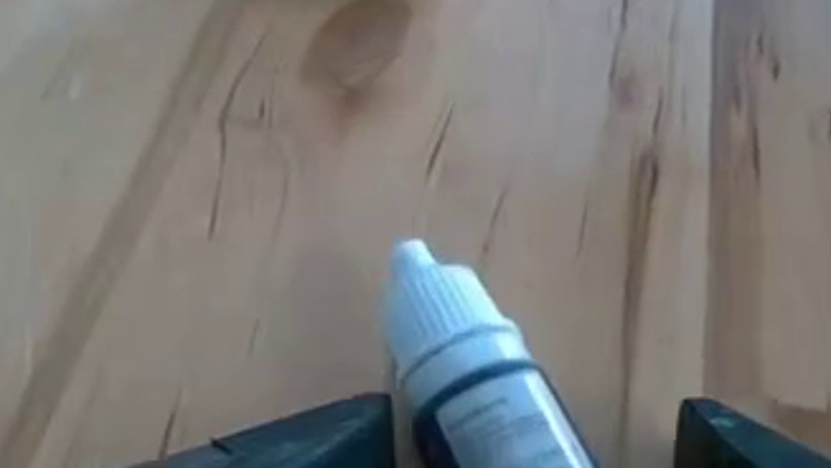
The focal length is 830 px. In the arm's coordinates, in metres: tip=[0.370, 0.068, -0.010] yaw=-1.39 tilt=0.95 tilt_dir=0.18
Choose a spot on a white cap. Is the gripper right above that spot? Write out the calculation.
White cap: pixel (448, 314)
Where the gripper would land: (548, 429)
Offset right in the picture ≈ -0.012 m
Offset up in the picture ≈ 0.010 m
Picture right, in the arm's axes = (cos(yaw), sin(yaw)) = (cos(-1.39), sin(-1.39)) = (0.180, -0.984)
Picture up, in the arm's axes = (-sin(yaw), cos(yaw)) = (0.984, 0.180)
Move = offset right × picture right + offset up × picture up = -0.012 × (0.180, -0.984) + 0.010 × (0.984, 0.180) = (0.008, 0.014) m
Goal = tip + move = (0.370, 0.068) + (0.008, 0.014) = (0.378, 0.082) m
Distance to move = √(0.008² + 0.014²) = 0.016 m
Lined up (within 0.02 m)? 0.016 < 0.02, so yes
